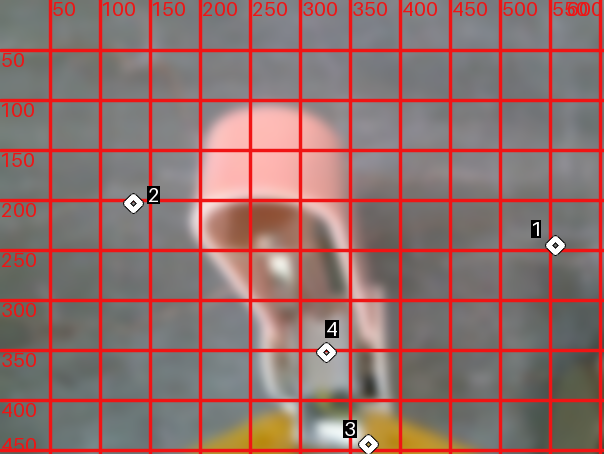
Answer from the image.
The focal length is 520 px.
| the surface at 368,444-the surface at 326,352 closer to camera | The surface at 368,444. |
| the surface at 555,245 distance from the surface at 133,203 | 11.3 centimeters. |
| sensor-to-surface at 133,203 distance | 14.9 centimeters. |
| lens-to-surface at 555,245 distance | 12.7 centimeters. |
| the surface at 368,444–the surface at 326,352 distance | 3.4 centimeters. |
